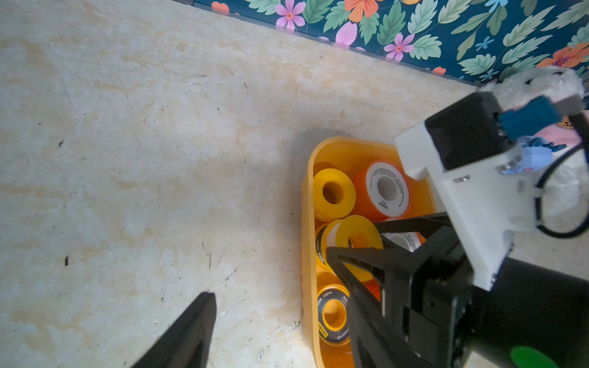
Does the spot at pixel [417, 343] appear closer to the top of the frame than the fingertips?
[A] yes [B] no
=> [B]
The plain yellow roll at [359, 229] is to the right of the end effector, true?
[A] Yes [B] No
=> [A]
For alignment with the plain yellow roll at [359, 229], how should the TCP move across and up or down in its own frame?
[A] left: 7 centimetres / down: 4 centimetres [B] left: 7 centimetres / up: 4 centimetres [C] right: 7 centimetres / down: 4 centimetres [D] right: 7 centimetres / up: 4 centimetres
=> [C]
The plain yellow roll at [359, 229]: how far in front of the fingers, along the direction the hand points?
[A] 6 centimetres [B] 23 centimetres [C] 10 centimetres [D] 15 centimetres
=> [C]
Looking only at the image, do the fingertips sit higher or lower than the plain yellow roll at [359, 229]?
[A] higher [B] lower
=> [B]
